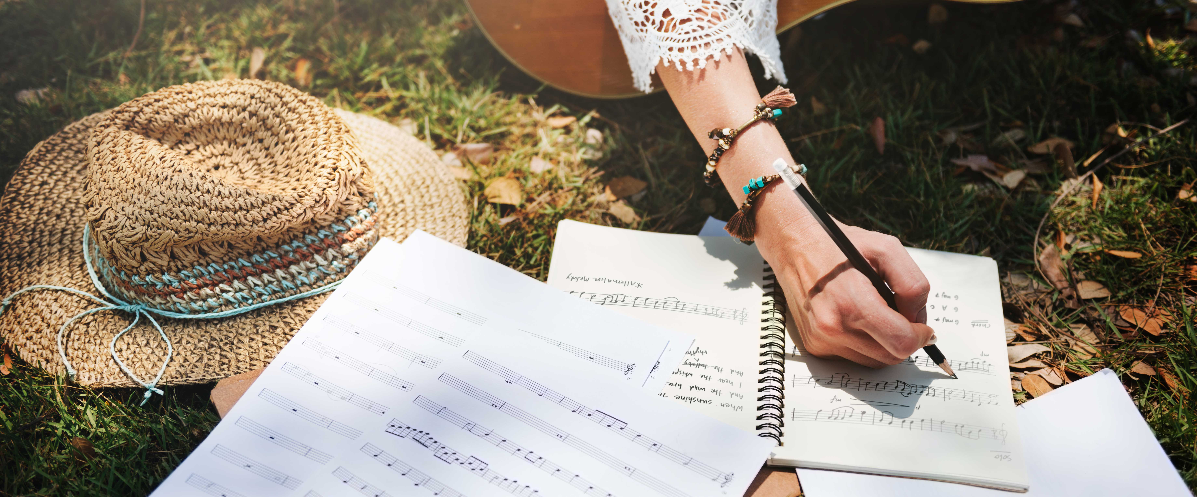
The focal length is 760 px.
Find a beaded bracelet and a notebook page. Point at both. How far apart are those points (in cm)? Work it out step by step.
Beaded bracelet: pixel (730, 134), depth ≈ 48.8 cm
Notebook page: pixel (678, 304), depth ≈ 50.7 cm
Gap in the image plane ≈ 11.6 cm
Depth gap = 50.7 - 48.8 = 1.9 cm
Straight-line distance = √(gap in the image plane² + depth gap²) = √(11.6² + 1.9²) = 11.8 cm
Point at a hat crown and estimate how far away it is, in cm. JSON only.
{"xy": [217, 175], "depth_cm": 47.1}
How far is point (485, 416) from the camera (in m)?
0.441
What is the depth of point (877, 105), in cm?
66.2
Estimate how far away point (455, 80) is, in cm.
72.0
